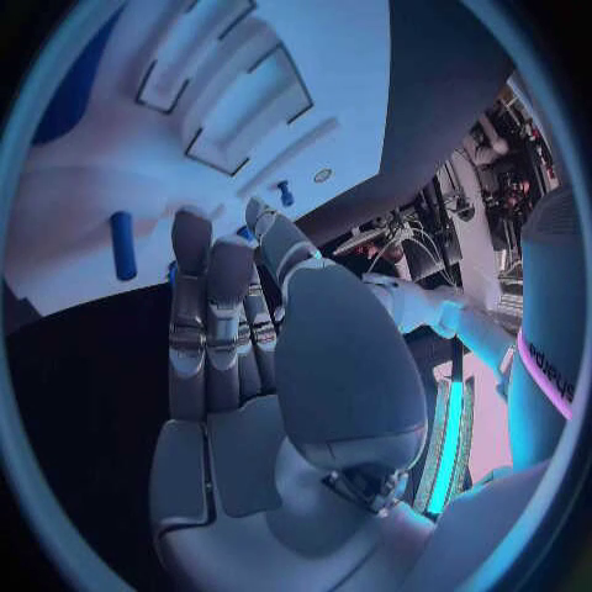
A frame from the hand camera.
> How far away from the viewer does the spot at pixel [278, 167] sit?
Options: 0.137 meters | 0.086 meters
0.137 meters
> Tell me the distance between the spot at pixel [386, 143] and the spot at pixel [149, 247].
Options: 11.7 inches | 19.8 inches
11.7 inches
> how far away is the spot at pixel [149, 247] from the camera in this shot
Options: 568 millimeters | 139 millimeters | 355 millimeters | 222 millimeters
139 millimeters
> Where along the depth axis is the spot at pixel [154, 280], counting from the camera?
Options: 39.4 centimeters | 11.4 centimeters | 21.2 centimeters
21.2 centimeters
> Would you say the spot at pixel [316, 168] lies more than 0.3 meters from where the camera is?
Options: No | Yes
No
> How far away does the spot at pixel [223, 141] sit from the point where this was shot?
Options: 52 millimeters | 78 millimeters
78 millimeters
